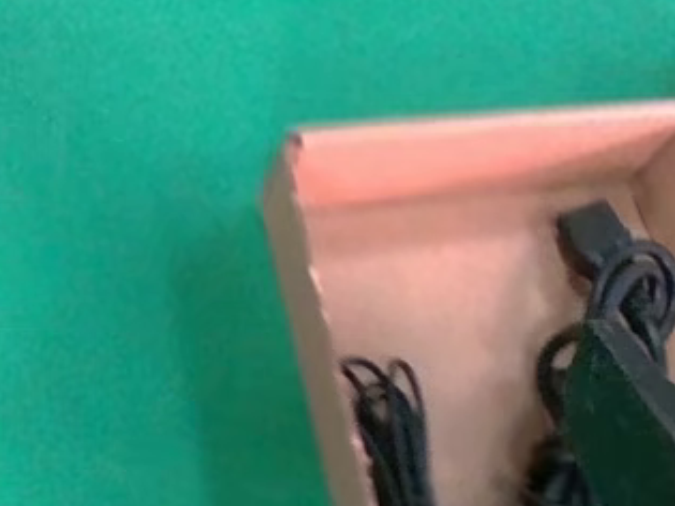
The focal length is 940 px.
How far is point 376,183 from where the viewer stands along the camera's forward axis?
1.248ft

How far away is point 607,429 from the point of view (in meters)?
0.139

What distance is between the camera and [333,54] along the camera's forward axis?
429mm

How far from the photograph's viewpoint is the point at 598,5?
49.2 centimetres

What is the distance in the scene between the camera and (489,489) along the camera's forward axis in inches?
13.55

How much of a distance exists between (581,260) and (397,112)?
3.98 inches

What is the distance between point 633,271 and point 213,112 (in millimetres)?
179

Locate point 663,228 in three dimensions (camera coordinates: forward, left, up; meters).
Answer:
(0.416, -0.135, 0.010)

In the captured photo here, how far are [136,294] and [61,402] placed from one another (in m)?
0.051

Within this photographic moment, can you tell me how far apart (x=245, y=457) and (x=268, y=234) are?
91 millimetres

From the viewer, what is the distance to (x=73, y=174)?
36.2cm

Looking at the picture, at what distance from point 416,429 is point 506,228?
0.352 feet

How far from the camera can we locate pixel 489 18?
467 mm

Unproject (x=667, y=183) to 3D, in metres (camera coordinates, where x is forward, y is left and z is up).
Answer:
(0.412, -0.135, 0.028)

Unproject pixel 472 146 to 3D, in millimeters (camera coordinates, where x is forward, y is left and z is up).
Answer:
(375, -51, 40)

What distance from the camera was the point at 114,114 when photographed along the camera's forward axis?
381 mm

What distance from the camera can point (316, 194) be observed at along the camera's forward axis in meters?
0.374

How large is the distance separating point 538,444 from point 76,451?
0.168 m
